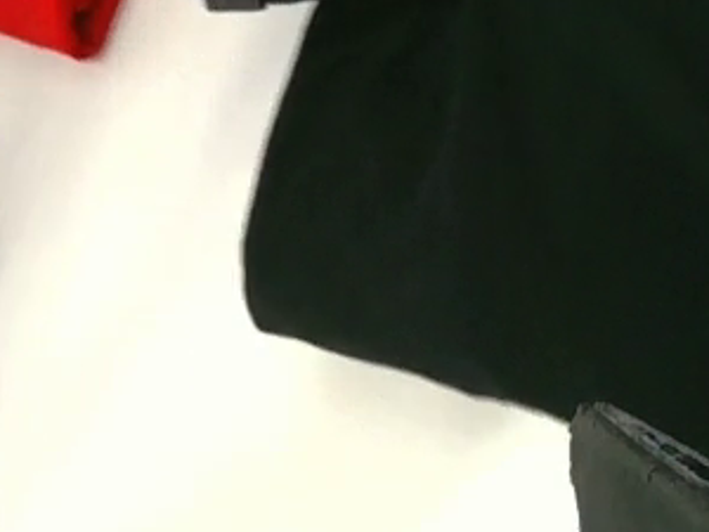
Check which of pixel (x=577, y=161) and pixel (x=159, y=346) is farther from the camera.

pixel (x=159, y=346)

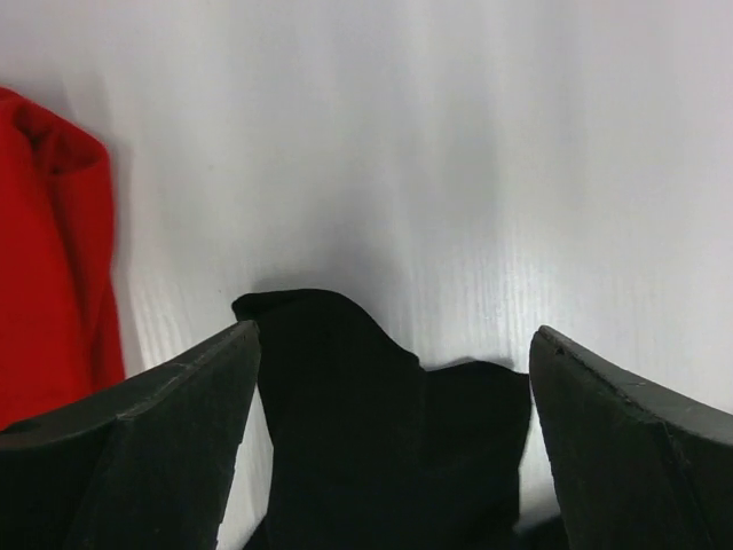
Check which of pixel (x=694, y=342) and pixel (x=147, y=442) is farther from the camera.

pixel (x=694, y=342)

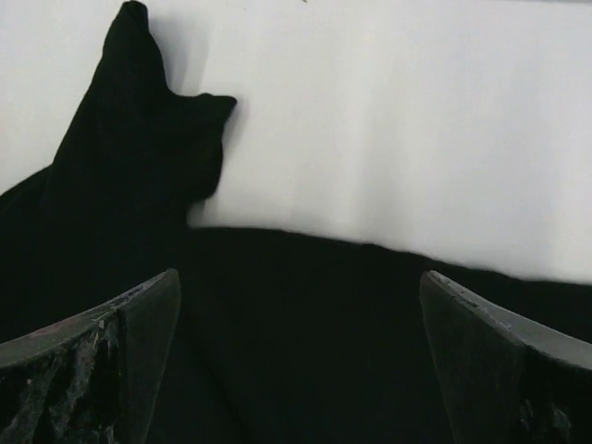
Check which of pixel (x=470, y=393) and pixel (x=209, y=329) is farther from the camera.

pixel (x=209, y=329)

